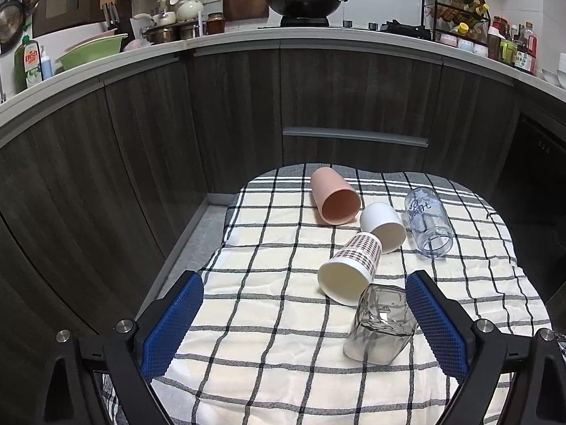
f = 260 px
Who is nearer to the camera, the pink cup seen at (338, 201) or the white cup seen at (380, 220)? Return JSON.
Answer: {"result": "white cup"}
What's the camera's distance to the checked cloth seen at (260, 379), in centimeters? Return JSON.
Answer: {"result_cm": 23.1}
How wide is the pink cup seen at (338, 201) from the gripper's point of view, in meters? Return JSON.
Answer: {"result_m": 0.065}
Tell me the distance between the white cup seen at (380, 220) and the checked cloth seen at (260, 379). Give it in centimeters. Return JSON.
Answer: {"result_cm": 27.0}
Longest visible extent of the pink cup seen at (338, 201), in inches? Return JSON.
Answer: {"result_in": 4.5}
